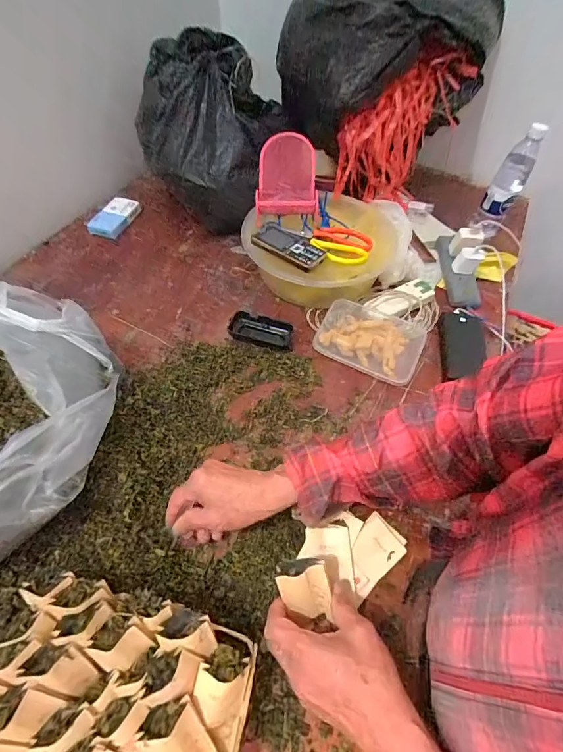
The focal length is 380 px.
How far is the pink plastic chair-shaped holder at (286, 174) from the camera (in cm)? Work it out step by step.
Opposite edges: (286, 132), (286, 215)
True size ≈ 16.1 cm
Size in pixels = 215 - 132 = 83 px
Distance = focal length · true size / size in pixels = 380 · 16.1 / 83 = 73.7 cm
